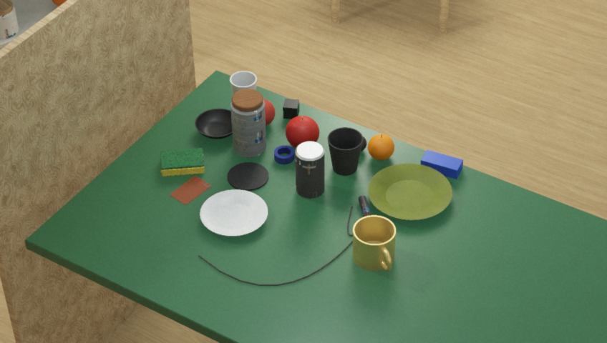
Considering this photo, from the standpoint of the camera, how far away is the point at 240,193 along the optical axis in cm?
295.8

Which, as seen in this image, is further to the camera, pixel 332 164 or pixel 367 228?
pixel 332 164

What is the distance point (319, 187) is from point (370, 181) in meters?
0.121

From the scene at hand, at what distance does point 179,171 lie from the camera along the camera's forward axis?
3.020 meters

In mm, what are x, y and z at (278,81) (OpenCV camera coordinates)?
(-83, -300, 4350)

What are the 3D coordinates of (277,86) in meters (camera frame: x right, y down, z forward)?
(-0.087, -0.285, 4.332)

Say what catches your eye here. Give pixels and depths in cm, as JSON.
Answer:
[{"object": "jar", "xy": [248, 123], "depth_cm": 299.6}]

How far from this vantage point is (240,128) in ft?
9.880

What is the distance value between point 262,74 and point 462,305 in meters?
1.838

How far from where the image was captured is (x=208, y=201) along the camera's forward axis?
293.6cm

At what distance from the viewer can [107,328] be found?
11.418ft

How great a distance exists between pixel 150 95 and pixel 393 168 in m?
0.666

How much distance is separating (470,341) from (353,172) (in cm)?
56.1

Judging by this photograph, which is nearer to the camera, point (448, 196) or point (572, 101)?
point (448, 196)

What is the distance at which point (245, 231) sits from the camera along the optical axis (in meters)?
2.862

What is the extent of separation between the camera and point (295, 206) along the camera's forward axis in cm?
294.3

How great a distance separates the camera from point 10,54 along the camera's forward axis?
2.730 m

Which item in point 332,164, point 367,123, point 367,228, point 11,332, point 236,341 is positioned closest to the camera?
point 236,341
